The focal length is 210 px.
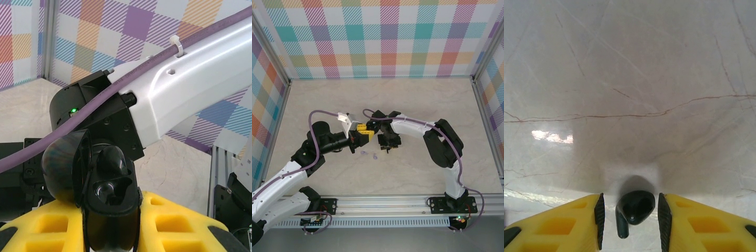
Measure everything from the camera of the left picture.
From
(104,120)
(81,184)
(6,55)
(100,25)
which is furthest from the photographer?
(100,25)

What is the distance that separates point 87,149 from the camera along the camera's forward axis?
94 mm

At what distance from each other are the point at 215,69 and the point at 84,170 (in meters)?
0.13

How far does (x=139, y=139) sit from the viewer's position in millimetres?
162

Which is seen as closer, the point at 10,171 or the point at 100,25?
the point at 10,171

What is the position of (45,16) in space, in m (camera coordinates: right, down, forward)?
(-0.302, -0.414, 0.753)

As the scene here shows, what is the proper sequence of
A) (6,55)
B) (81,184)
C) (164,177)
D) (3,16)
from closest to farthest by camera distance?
(81,184) < (164,177) < (3,16) < (6,55)

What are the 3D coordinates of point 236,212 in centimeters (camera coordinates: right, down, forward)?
(22.6, 17.8, 43.7)

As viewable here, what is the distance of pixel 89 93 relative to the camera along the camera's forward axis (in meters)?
0.17

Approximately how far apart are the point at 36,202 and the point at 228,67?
196 mm

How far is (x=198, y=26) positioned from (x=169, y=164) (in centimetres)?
41.7

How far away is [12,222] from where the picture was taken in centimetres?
6.2

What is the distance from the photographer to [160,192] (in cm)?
49.9

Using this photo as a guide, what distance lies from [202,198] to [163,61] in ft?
1.50

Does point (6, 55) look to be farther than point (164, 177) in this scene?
Yes

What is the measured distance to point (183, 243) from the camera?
5.7 cm

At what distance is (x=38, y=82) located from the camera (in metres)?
0.78

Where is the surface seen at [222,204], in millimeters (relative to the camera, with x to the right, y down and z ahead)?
(221, 180, 486)

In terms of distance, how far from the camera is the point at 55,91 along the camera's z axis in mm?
760

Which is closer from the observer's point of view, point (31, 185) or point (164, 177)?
point (31, 185)

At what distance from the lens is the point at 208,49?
161 mm

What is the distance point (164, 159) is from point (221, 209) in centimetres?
18.9
